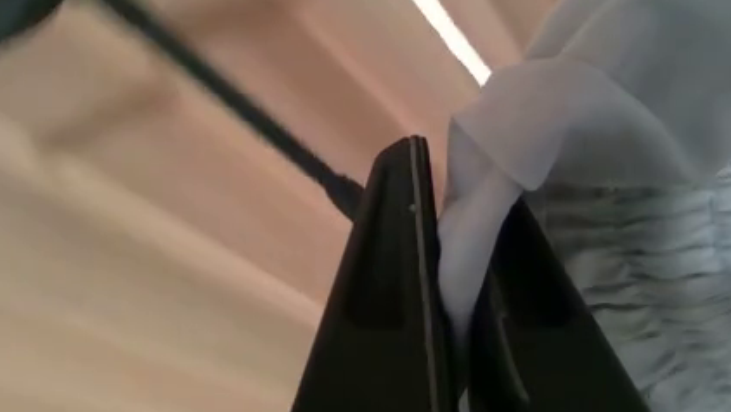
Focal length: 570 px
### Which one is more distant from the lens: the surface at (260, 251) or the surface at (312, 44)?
The surface at (260, 251)

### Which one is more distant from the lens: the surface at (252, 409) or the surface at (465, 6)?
The surface at (252, 409)

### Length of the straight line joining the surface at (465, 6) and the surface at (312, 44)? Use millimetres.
176 millimeters

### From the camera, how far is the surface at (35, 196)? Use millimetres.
668 millimeters

